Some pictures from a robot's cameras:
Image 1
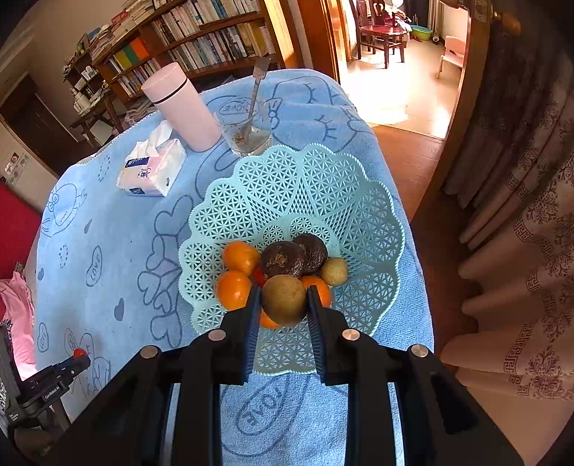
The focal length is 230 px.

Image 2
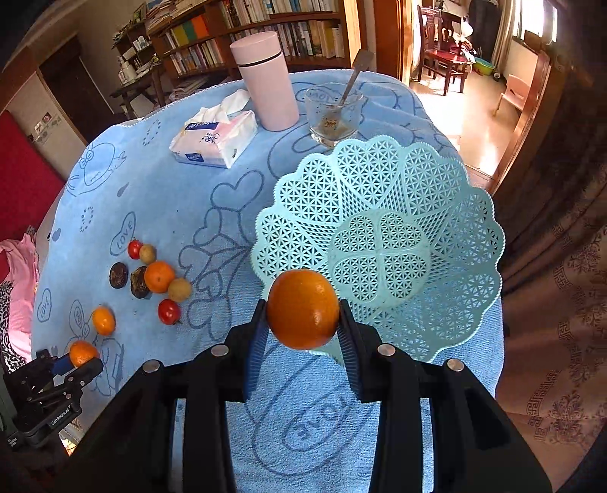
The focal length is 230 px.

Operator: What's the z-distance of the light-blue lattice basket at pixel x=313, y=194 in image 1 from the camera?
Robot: 235 mm
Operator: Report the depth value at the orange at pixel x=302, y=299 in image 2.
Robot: 104 mm
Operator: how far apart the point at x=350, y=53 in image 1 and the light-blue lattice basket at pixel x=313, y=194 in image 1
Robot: 2533 mm
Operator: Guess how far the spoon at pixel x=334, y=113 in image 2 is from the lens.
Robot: 239 mm
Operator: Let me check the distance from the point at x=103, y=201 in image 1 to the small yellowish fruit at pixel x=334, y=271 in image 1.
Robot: 491 mm
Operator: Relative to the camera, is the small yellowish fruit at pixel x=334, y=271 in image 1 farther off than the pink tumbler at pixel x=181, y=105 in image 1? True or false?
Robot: False
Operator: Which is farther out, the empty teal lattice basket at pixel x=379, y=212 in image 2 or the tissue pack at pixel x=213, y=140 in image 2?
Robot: The tissue pack
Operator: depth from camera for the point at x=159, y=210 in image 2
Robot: 304 mm
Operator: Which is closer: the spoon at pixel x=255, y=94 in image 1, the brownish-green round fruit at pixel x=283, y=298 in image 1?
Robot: The brownish-green round fruit
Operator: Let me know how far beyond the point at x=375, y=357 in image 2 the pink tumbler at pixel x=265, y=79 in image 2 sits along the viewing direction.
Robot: 175 mm
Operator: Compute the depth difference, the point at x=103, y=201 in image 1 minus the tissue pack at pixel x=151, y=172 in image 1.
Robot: 82 mm
